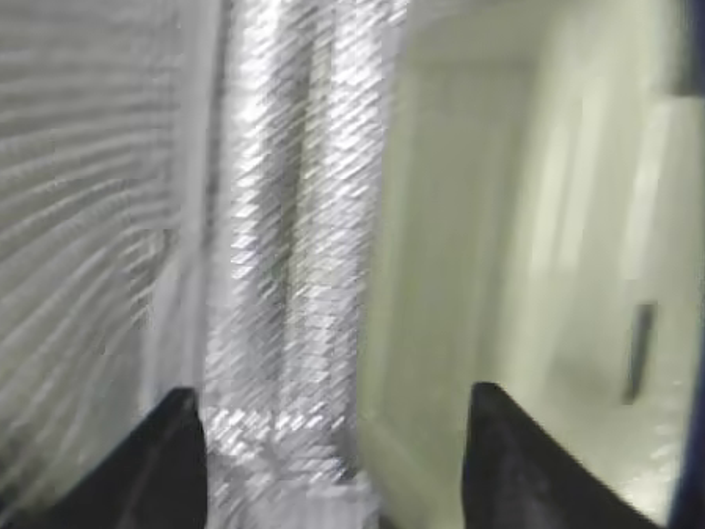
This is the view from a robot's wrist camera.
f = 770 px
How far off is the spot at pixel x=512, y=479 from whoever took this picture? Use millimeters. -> I'd estimate 91 millimeters.
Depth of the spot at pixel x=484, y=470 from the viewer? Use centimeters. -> 10.4 centimeters or so.
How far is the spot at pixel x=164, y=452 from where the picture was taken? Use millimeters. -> Estimated at 94 millimeters.
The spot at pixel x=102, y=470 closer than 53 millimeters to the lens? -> no
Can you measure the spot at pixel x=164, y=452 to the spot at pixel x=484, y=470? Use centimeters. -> It comes to 4.2 centimeters.
